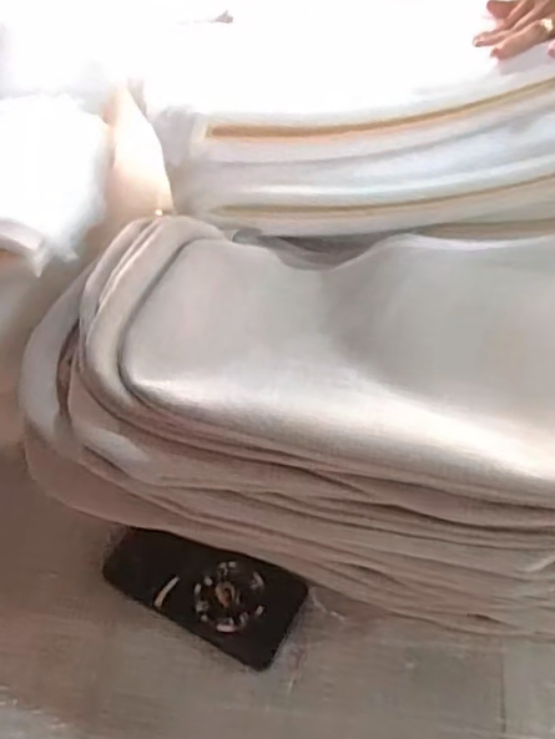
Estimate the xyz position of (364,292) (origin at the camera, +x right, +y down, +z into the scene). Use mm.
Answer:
(75, -66, 609)

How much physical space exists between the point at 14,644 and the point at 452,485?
378 mm

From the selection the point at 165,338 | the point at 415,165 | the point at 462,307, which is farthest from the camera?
the point at 415,165

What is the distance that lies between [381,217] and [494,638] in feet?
1.291

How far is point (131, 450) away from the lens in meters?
0.485

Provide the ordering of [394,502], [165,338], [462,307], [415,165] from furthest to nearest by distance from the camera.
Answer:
[415,165] > [462,307] > [165,338] > [394,502]

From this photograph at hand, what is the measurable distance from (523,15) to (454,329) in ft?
1.180

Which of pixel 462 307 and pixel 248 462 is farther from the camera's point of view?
pixel 462 307

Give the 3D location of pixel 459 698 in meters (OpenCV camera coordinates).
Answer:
(0.137, 0.248, 0.529)

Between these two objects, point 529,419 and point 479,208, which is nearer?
point 529,419

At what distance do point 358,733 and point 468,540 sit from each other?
174mm

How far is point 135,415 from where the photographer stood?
0.480 metres

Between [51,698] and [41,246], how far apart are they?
355 millimetres

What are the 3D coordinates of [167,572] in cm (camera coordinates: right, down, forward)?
(-9.3, 17.3, 58.6)

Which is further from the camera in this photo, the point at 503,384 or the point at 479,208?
the point at 479,208

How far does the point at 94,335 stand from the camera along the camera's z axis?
1.630 feet

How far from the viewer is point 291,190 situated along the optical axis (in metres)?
0.636

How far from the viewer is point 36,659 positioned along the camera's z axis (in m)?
0.552

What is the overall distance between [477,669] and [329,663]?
4.44 inches

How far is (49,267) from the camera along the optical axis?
1.878ft

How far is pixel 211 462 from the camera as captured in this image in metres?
0.473

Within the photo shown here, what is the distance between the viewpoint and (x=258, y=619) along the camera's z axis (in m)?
0.564

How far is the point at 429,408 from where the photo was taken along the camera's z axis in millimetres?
491
